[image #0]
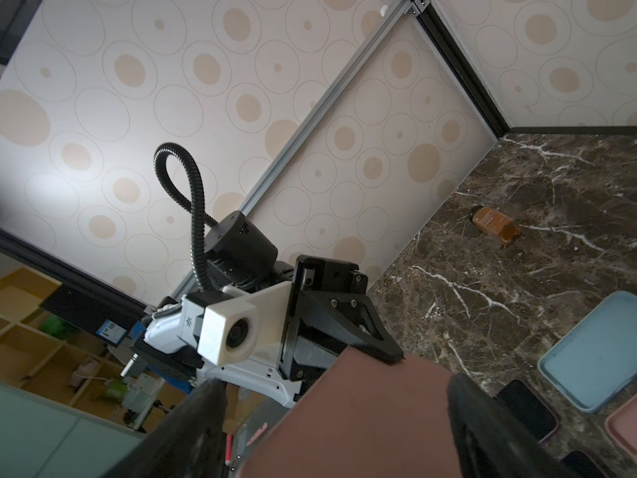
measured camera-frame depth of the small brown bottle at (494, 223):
0.515 metres
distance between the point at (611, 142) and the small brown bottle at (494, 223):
0.240 metres
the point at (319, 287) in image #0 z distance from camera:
0.239 metres
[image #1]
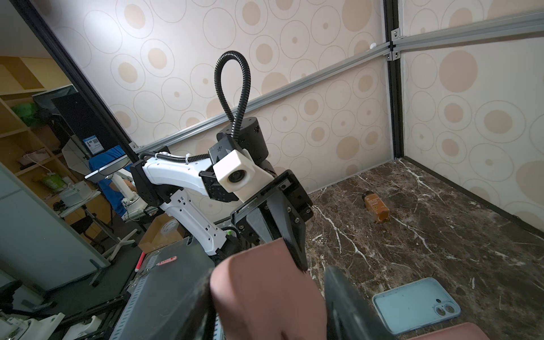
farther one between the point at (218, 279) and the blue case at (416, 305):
The blue case at (416, 305)
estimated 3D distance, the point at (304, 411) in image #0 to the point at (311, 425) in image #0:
0.007 metres
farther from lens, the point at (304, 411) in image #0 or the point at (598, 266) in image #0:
The point at (598, 266) in image #0
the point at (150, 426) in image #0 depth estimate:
2.651 metres
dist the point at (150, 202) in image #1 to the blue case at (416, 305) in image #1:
0.645 metres
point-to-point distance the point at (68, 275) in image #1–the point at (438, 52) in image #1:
3.582 metres
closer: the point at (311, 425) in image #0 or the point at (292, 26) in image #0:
The point at (311, 425) in image #0
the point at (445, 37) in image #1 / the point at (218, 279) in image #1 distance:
0.727 metres
